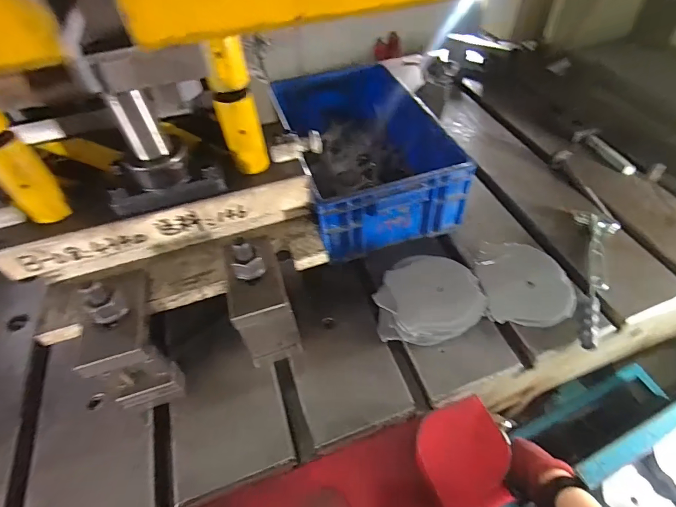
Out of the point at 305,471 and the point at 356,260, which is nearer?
the point at 305,471

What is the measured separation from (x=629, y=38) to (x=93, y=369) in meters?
2.269

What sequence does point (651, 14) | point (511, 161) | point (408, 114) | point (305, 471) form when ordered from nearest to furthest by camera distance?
point (305, 471) < point (408, 114) < point (511, 161) < point (651, 14)

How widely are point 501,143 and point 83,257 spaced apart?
3.313ft

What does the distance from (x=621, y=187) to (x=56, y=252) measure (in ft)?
3.876

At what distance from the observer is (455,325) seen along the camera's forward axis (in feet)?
2.077

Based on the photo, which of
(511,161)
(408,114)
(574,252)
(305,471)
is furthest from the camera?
(511,161)

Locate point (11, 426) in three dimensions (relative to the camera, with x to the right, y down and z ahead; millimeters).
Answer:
(-533, 284, 660)

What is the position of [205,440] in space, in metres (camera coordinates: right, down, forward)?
(-0.205, 0.292, 0.608)

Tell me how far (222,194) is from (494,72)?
1.144 meters

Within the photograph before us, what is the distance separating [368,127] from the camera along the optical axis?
97.1 centimetres

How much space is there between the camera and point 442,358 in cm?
65.8

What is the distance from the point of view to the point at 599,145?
3.241 ft

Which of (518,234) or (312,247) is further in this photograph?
(518,234)

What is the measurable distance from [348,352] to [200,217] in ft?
1.110

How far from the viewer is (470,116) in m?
1.134

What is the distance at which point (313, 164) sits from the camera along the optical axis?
952 mm

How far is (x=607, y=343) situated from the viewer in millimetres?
728

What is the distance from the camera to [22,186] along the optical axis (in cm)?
52.2

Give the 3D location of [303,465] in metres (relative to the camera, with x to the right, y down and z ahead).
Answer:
(-0.050, 0.323, 0.582)

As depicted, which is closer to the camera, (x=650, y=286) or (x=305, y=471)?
(x=305, y=471)

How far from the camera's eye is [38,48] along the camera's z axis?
6.62 inches

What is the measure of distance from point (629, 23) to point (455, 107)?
1.141m
